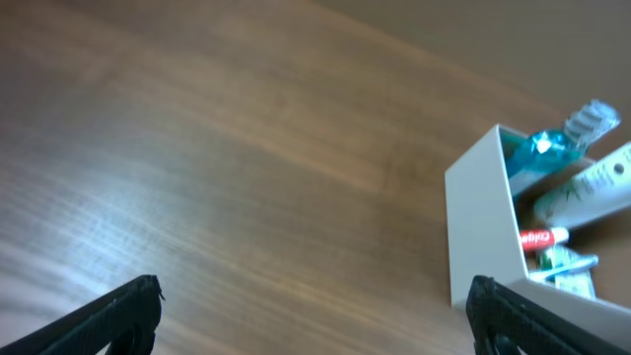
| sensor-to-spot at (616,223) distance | 37.7 cm |
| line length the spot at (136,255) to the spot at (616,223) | 52.5 cm |
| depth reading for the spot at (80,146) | 32.0 cm |
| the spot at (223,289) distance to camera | 28.4 cm |
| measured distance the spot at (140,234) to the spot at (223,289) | 9.1 cm |
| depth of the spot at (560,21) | 52.5 cm |
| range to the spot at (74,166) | 30.7 cm |
